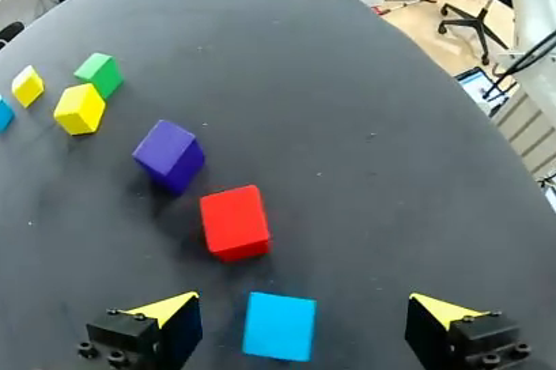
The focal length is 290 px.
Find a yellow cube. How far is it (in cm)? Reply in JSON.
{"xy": [79, 109], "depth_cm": 16.4}
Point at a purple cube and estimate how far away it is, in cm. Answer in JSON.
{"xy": [170, 154], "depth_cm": 15.3}
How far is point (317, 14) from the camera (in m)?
0.263
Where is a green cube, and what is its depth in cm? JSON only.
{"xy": [97, 71], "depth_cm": 17.8}
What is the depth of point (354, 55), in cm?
23.9
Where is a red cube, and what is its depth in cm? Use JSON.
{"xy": [233, 214], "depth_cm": 14.2}
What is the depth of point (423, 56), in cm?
25.0
